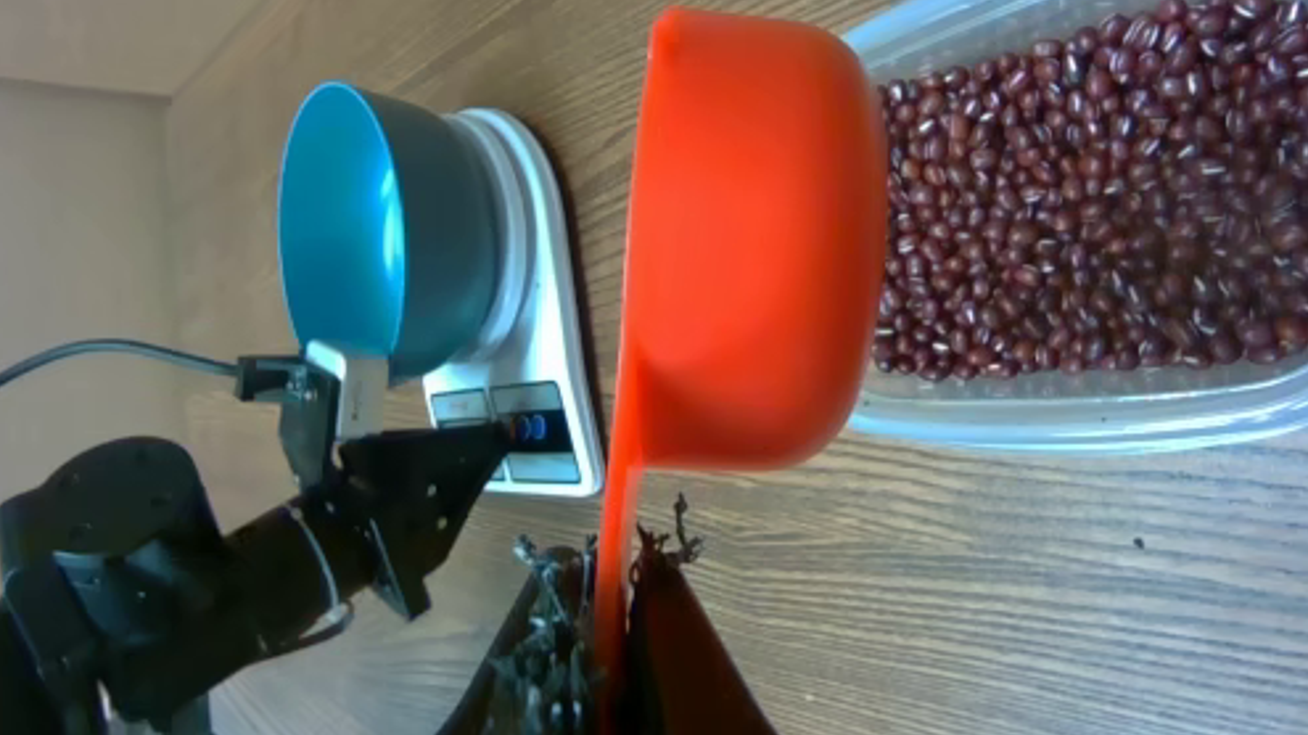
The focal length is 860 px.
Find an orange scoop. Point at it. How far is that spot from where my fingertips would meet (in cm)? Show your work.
Where the fingertips would meet: pixel (627, 596), depth ≈ 9.5 cm
Orange scoop: pixel (757, 170), depth ≈ 8.8 cm
Ahead = object depth - fingertip depth = 8.8 - 9.5 = -0.7 cm
Right of the fingertips ≈ 1.3 cm
Down from the fingertips ≈ -4.6 cm
Distance = sqrt(ahead^2 + right^2 + down^2) = sqrt((-0.7)^2 + 1.3^2 + (-4.6)^2) = 4.8 cm
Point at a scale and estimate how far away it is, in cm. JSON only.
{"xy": [516, 379], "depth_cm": 46.8}
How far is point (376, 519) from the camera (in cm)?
39.3
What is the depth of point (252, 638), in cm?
37.2
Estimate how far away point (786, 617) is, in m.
0.362
